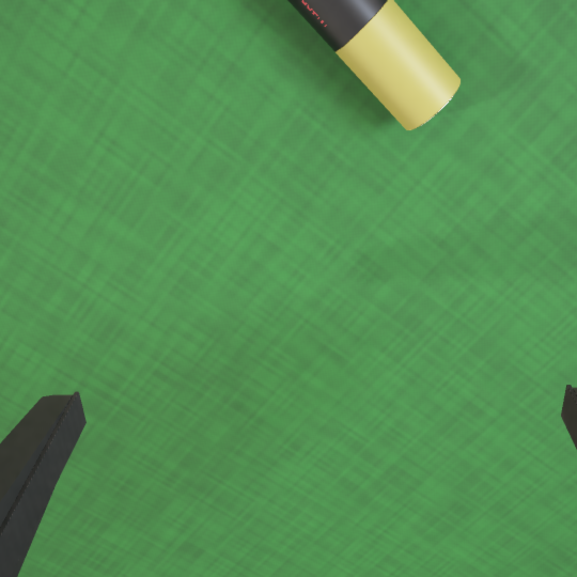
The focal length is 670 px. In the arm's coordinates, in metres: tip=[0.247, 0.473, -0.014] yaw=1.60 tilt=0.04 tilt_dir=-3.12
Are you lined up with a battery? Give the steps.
Battery: pixel (385, 55)
Where the gripper would land: (325, 294)
Error right in the image ≈ 0.013 m
Error up in the image ≈ 0.056 m
Image right, in the arm's axes = (cos(yaw), sin(yaw)) = (cos(1.60), sin(1.60)) = (-0.029, 1.000)
Image up, in the arm's axes = (-sin(yaw), cos(yaw)) = (-1.000, -0.029)
Move = error right * image right + error up * image up = 0.013 * (-0.029, 1.000) + 0.056 * (-1.000, -0.029) = (-0.056, 0.011) m
Goal = tip + move = (0.247, 0.473) + (-0.056, 0.011) = (0.191, 0.484) m
Distance to move = sqrt((-0.056)^2 + 0.011^2) = 0.057 m
Lined up (within 0.02 m)? 0.057 >= 0.02, so no
